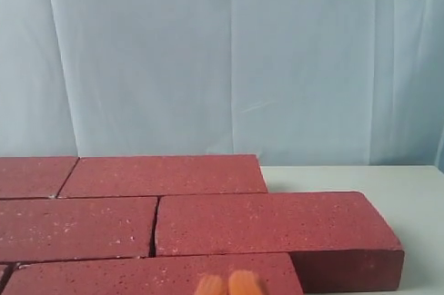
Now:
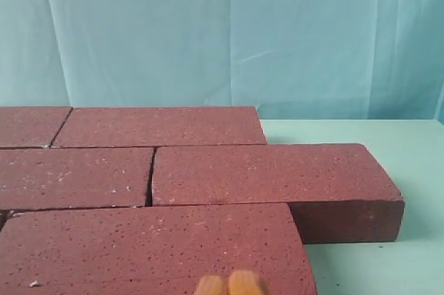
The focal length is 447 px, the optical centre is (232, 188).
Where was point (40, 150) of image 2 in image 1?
[47, 200]
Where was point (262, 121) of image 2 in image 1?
[263, 168]
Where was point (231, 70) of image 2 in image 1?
[233, 120]
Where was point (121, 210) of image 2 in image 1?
[125, 260]
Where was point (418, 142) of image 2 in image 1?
[416, 189]
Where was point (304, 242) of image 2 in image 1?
[306, 293]
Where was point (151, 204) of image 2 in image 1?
[154, 255]
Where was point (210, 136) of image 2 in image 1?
[213, 185]
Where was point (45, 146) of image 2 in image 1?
[51, 196]
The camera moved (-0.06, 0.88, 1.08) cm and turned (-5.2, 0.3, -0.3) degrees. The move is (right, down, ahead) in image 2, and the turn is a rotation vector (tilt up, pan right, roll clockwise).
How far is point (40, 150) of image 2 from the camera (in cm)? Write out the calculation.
Same point in image 1: (47, 200)
Lens distortion: small
With the camera's turn undone = (47, 200) rotated by (5.2, -0.3, 0.3) degrees = (44, 158)
Parallax in y = 158 − 150 = 8 px, too small to triangulate
Depth by eye ≈ 48.1 cm
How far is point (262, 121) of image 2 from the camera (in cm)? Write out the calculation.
Same point in image 1: (263, 168)
Lens distortion: small
With the camera's turn undone = (263, 168) rotated by (5.2, -0.3, 0.3) degrees = (261, 127)
Parallax in y = 127 − 121 = 6 px, too small to triangulate
Depth by eye ≈ 69.7 cm
